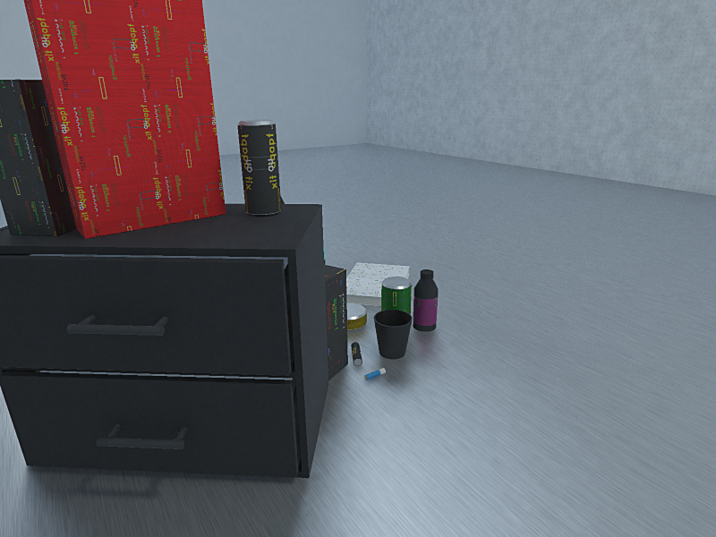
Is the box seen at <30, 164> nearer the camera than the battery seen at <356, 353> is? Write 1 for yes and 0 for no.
1
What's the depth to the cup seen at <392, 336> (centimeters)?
94 cm
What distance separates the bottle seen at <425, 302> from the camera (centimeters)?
105 cm
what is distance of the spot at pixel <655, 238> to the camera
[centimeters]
171 cm
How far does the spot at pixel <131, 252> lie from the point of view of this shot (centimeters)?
57 cm
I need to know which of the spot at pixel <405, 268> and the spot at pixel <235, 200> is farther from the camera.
the spot at pixel <235, 200>
